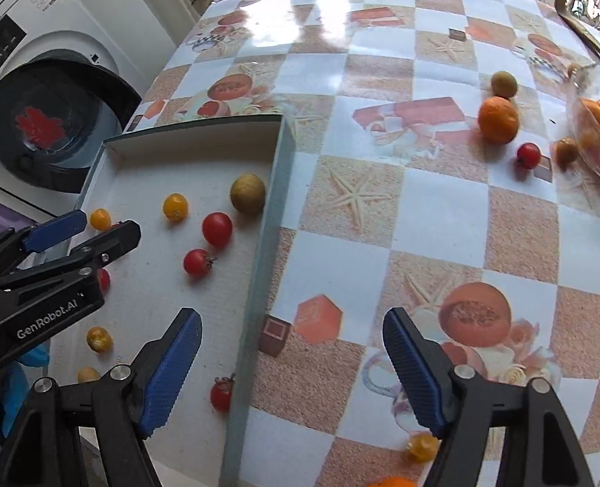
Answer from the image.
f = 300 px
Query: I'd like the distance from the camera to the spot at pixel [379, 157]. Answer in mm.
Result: The distance from the camera to the spot at pixel [379, 157] is 207 millimeters.
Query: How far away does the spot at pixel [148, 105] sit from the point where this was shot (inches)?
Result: The estimated depth of the spot at pixel [148, 105] from the camera is 11.9 inches.
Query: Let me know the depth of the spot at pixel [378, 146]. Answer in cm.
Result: The range from the camera to the spot at pixel [378, 146] is 21.0 centimeters.
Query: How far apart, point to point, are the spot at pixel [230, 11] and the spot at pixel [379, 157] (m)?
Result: In the real scene, the spot at pixel [230, 11] and the spot at pixel [379, 157] are separated by 0.358 meters, point to point.
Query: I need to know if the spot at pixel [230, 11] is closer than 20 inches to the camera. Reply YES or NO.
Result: YES.
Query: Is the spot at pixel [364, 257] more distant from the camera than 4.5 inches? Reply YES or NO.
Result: YES.
